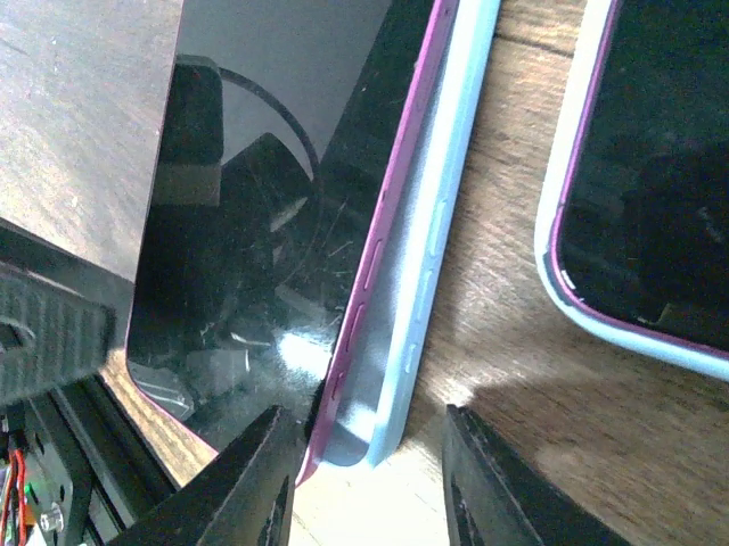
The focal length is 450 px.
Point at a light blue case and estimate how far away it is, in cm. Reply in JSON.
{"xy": [381, 380], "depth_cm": 9.8}
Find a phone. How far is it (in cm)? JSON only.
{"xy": [271, 211], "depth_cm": 9.9}
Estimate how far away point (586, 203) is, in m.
0.067
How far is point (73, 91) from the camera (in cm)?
20.7
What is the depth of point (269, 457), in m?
0.073
